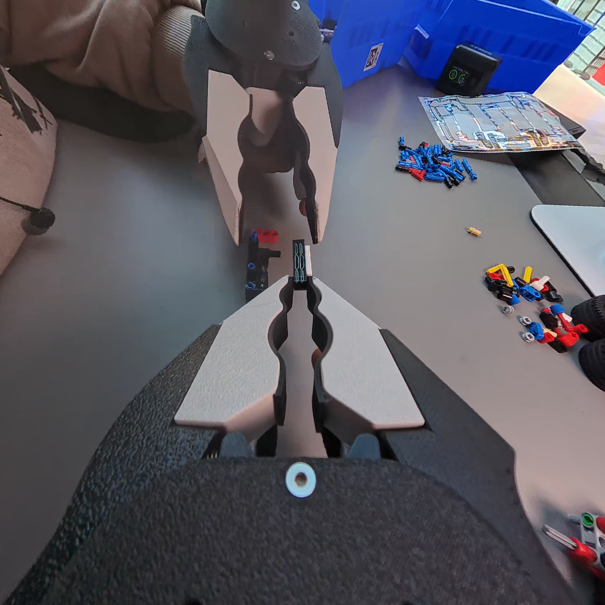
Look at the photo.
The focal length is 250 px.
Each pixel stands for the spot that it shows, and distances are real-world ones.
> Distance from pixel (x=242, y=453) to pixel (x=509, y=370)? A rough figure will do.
roughly 0.22 meters
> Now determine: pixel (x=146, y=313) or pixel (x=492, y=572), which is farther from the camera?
The farther one is pixel (x=146, y=313).
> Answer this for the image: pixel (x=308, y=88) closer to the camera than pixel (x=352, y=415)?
no
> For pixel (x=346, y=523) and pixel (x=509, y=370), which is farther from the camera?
That's pixel (x=509, y=370).
